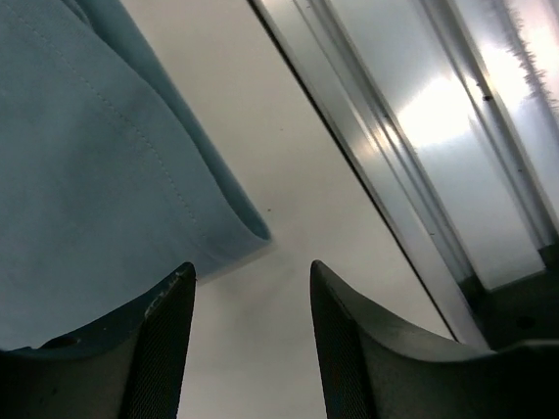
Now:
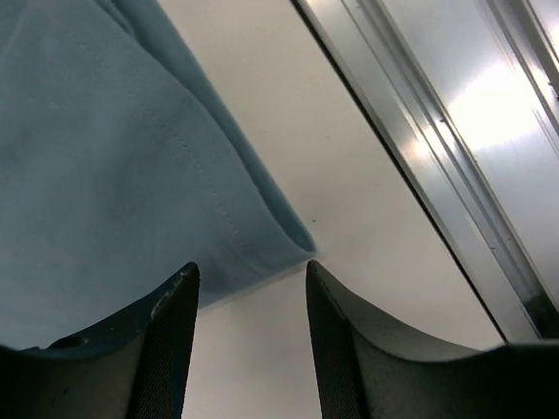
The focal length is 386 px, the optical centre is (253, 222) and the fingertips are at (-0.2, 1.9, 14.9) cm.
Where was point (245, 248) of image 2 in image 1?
[203, 237]
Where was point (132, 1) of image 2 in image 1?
out of view
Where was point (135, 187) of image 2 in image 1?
[92, 177]
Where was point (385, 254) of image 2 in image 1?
[337, 241]
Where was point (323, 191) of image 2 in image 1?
[278, 182]
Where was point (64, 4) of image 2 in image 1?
out of view
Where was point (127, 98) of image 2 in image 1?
[83, 87]
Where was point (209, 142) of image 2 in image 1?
[166, 133]
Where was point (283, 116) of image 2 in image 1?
[239, 109]
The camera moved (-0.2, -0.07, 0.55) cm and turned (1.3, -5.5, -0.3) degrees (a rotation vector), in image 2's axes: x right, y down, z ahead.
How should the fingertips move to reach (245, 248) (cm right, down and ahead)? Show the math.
In image 1: (203, 237)
Lens distortion: small
With the camera's turn undone = (203, 237) rotated by (-1.3, 5.5, 0.3) degrees = (240, 245)
Parallax in x = 240 - 245 = -5 px, too small to triangulate
Depth ~ 16.2 cm
Right of the camera = (x - centre x) * depth / focal length = (245 - 253) * 16.2 / 386 = -0.3 cm
Down from the camera = (y - centre y) * depth / focal length = (248 - 222) * 16.2 / 386 = 1.1 cm
Offset = (right, down, depth) - fingertips = (-0.3, 1.1, 16.2) - (-0.2, 1.9, 14.9) = (-0.1, -0.8, 1.3) cm
If I closed now, would that point be between the fingertips? maybe
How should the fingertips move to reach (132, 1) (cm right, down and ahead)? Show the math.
In image 1: out of view, so can't triangulate
Depth ~ 13.6 cm
Right of the camera = (x - centre x) * depth / focal length = (132 - 253) * 13.6 / 386 = -4.3 cm
Down from the camera = (y - centre y) * depth / focal length = (1 - 222) * 13.6 / 386 = -7.8 cm
Offset = (right, down, depth) - fingertips = (-4.3, -7.8, 13.6) - (-0.2, 1.9, 14.9) = (-4.1, -9.7, -1.3) cm
If I closed now, would that point be between the fingertips? no
